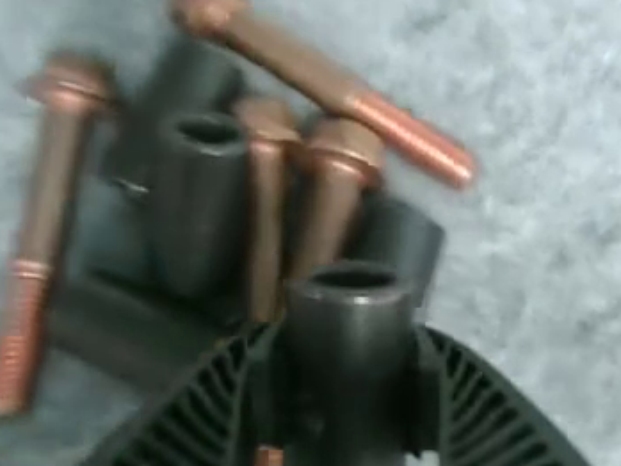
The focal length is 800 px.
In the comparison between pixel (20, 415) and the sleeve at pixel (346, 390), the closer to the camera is the sleeve at pixel (346, 390).
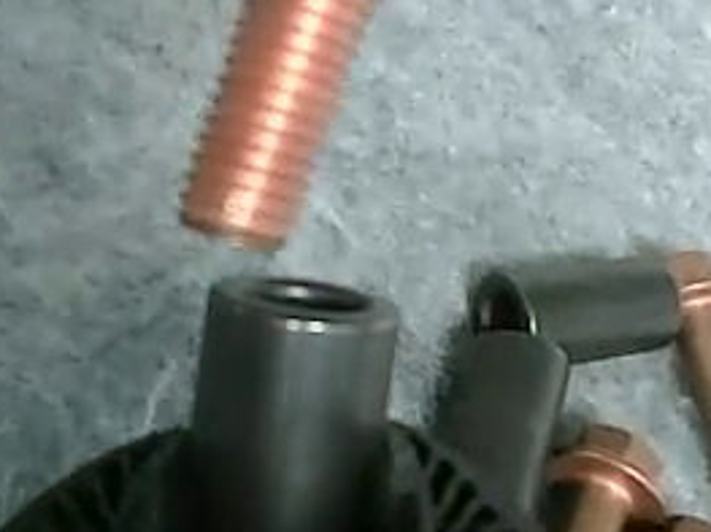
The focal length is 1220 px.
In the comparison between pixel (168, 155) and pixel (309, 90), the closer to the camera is pixel (309, 90).
